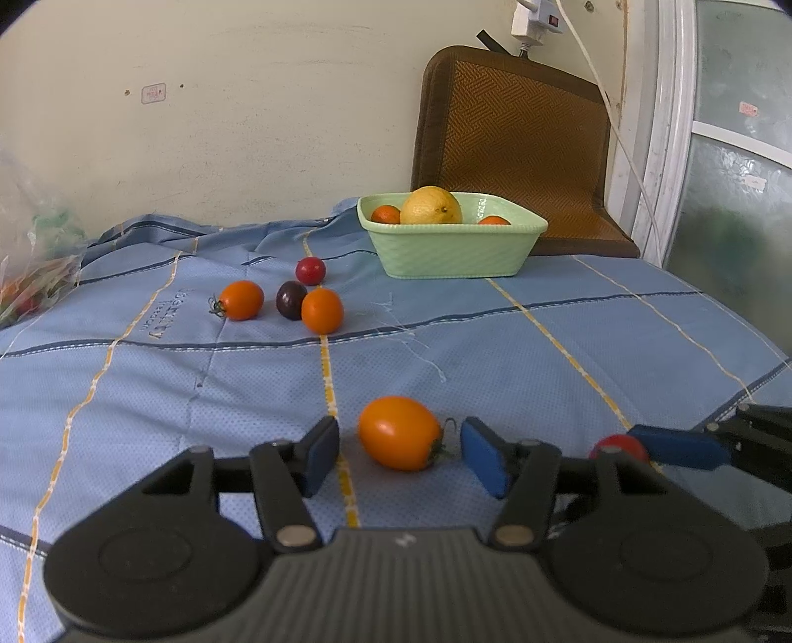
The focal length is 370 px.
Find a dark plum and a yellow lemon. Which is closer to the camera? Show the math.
Dark plum: at (291, 299), depth ~ 24.4 cm
Yellow lemon: at (431, 206), depth ~ 35.0 cm
Compare the depths: 24.4 < 35.0
Answer: dark plum
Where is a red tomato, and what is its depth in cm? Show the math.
Position in the image: (311, 270)
Edges: (294, 271), (326, 271)
Size in pixels = 326 - 294 = 32 px
Actual size ~ 2.7 cm
Depth = focal length * actual size / size in pixels = 370 * 2.7 / 32 = 31.2 cm
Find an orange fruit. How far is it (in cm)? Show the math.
Position in the image: (322, 310)
Edges: (322, 287), (322, 335)
Size in pixels = 335 - 287 = 48 px
Actual size ~ 3.1 cm
Depth = focal length * actual size / size in pixels = 370 * 3.1 / 48 = 23.9 cm
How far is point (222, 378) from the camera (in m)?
0.192
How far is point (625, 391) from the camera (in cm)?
20.2
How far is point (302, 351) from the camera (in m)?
0.218
